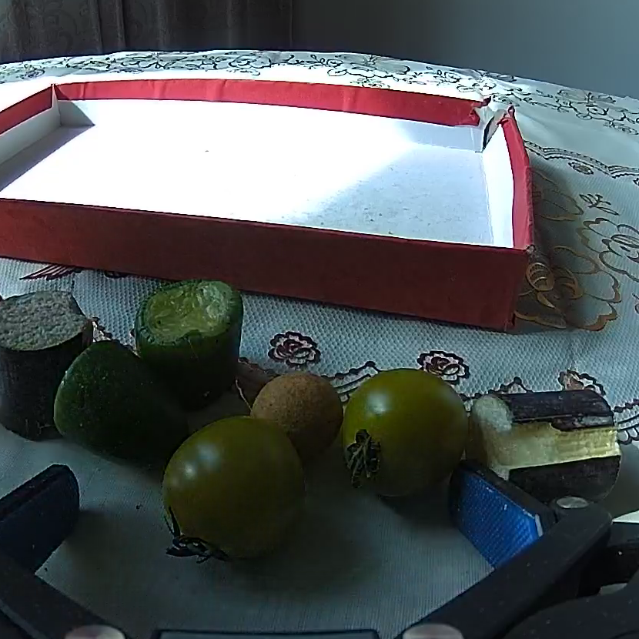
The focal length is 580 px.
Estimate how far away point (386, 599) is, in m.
0.127
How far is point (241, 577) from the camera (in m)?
0.134
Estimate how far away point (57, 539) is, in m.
0.124
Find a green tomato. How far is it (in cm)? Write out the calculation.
Location: (405, 423)
Endpoints: (343, 437), (466, 427)
Size in pixels = sqrt((466 - 343)^2 + (437 - 427)^2) = 123 px
True size ≈ 3.2 cm
Depth = focal length * true size / size in pixels = 580 * 3.2 / 123 = 15.1 cm
